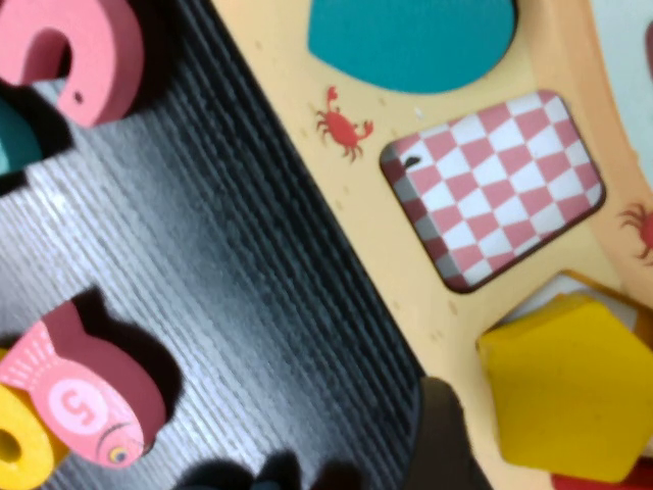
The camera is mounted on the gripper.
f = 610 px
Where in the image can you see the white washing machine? No white washing machine in view
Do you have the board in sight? Yep
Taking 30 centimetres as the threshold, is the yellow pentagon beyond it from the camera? Nope
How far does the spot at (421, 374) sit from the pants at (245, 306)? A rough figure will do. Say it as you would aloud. No pants in this image
